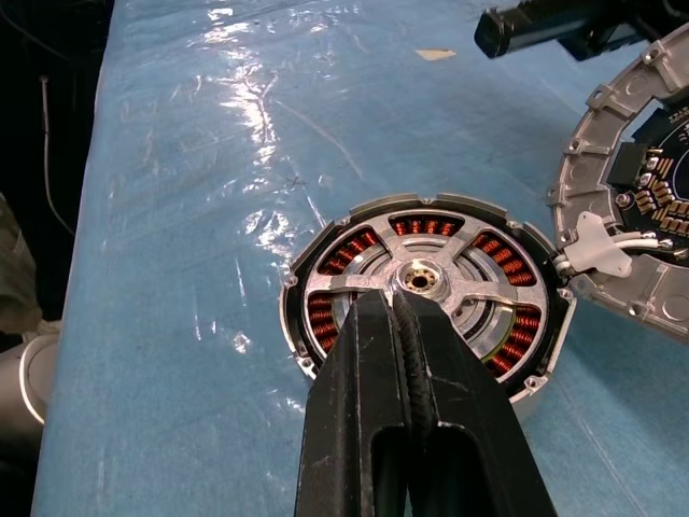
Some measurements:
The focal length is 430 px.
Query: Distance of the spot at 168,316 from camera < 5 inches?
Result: no
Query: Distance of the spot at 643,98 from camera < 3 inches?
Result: no
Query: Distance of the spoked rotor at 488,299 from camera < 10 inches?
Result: yes
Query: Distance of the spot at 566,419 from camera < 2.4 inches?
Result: no
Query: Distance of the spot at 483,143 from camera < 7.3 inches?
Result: no
